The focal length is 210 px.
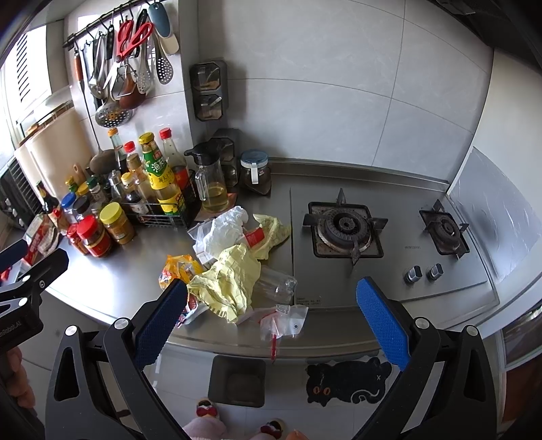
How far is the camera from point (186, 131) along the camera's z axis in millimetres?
499

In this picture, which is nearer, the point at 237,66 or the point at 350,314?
the point at 350,314

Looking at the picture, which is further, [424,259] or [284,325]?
[424,259]

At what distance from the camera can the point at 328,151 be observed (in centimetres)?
67.2

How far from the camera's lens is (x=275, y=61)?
456 millimetres

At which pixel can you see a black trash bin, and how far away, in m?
(237, 380), 0.710 m

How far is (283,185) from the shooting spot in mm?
682

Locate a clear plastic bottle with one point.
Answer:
(276, 286)

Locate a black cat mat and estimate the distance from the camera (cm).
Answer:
[349, 382], 85.0 cm

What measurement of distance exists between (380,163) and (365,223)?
12.57 inches

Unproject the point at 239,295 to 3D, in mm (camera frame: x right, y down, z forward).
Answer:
(-54, 130, 348)

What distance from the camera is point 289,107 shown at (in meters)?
0.566

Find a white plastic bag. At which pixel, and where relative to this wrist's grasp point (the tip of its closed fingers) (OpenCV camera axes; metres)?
[225, 230], offset (-0.091, -0.020, 0.280)

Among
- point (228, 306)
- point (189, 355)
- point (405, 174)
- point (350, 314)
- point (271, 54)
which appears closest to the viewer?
point (228, 306)

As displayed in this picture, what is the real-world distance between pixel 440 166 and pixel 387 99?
0.423m

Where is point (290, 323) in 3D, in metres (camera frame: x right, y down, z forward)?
(0.038, 0.194, 0.365)

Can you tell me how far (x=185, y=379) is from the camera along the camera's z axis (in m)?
0.848

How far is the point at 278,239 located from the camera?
0.506 metres

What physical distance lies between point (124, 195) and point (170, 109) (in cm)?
26.8

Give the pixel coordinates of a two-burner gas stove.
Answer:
(389, 233)

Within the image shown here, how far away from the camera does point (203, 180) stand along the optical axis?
1.589 feet

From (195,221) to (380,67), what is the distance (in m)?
0.727
